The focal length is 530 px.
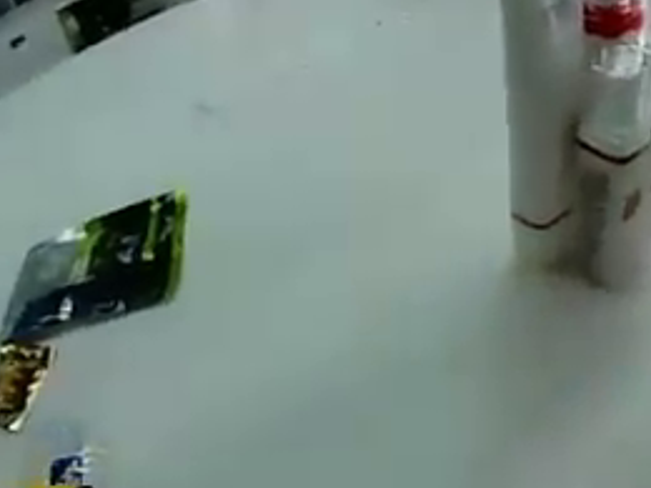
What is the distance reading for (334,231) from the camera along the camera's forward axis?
1.096ft

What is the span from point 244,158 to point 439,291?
223 mm

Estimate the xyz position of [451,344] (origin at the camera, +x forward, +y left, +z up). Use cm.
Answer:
(24.9, -6.0, -4.9)

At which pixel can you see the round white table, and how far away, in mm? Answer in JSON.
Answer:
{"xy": [356, 474], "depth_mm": 211}

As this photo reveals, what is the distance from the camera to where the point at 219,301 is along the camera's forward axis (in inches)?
12.33

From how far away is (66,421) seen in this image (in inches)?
10.69

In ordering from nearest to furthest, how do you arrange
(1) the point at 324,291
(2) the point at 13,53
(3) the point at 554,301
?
1. (3) the point at 554,301
2. (1) the point at 324,291
3. (2) the point at 13,53

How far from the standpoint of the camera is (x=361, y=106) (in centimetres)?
45.3

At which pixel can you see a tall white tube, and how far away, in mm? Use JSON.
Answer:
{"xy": [537, 73], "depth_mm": 193}

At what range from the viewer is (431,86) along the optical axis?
0.45m

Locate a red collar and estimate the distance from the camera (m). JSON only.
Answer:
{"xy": [614, 23], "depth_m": 0.200}

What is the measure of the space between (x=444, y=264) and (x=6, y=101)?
943 millimetres

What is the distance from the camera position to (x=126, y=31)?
0.95m

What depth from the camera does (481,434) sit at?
0.21 metres

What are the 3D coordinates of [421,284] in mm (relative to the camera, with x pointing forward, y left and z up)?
(283, -52, -22)

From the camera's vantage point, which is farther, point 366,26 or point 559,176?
point 366,26

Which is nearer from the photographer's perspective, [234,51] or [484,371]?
[484,371]

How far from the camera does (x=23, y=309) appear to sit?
0.36 metres

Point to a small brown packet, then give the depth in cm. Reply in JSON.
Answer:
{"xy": [13, 381], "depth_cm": 30.3}

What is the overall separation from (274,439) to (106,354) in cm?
13.2

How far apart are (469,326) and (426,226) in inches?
3.21
